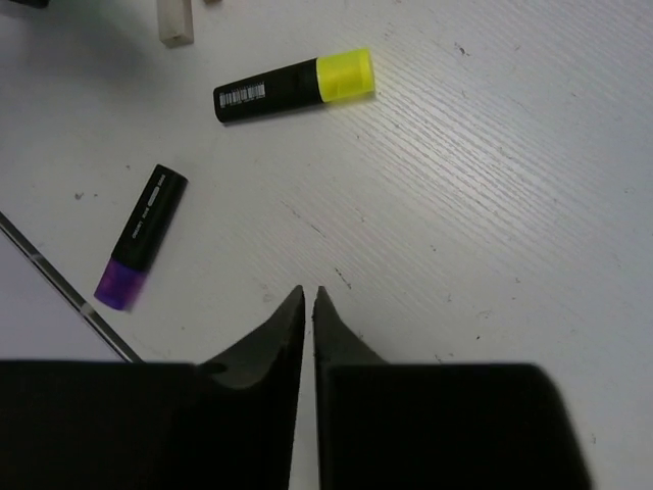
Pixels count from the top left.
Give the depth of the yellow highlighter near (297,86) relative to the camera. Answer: About 243mm from the camera.
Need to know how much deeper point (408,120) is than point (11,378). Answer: Roughly 208mm.
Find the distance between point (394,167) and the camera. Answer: Estimated at 244mm.
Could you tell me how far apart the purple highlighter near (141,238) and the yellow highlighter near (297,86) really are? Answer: Close to 145mm.
